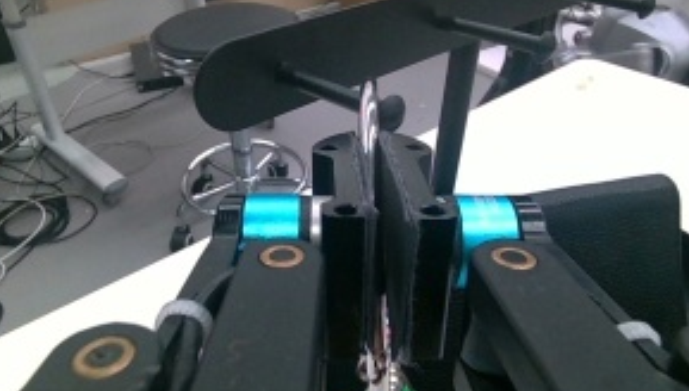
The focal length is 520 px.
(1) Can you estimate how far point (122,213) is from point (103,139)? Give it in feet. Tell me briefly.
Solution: Around 1.4 ft, point to point.
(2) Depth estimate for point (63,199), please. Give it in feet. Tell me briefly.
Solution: The camera is 4.7 ft from point (63,199).
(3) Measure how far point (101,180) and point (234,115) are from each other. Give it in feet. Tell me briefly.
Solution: Just about 4.7 ft.
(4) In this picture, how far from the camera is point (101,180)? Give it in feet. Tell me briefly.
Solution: Depth: 4.7 ft.
